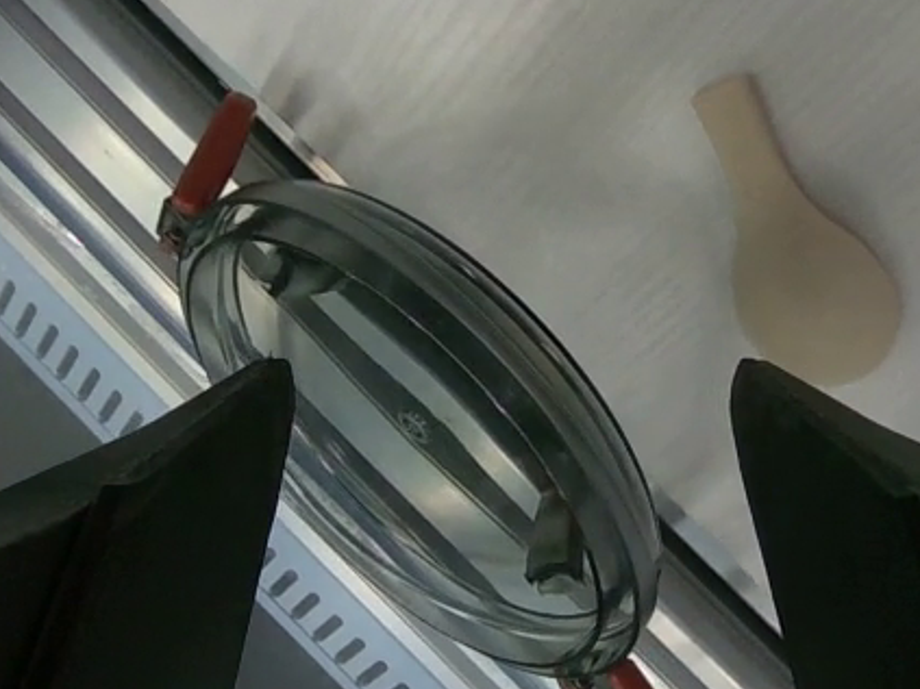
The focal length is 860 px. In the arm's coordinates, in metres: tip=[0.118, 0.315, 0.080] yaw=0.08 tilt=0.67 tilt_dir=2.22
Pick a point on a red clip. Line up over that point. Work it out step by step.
Red clip: pixel (629, 685)
Where the gripper would land: (534, 356)
Offset right in the picture ≈ 0.016 m
Offset up in the picture ≈ -0.094 m
Picture right, in the arm's axes = (cos(yaw), sin(yaw)) = (cos(0.08), sin(0.08)) = (0.997, 0.080)
Picture up, in the arm's axes = (-sin(yaw), cos(yaw)) = (-0.080, 0.997)
Move = offset right × picture right + offset up × picture up = 0.016 × (0.997, 0.080) + (-0.094) × (-0.080, 0.997) = (0.023, -0.092) m
Goal = tip + move = (0.118, 0.315) + (0.023, -0.092) = (0.141, 0.223) m
Length of the move = √(0.023² + (-0.092)²) = 0.095 m
Lined up to begin with (within 0.02 m)? 0.095 ≥ 0.02, so no
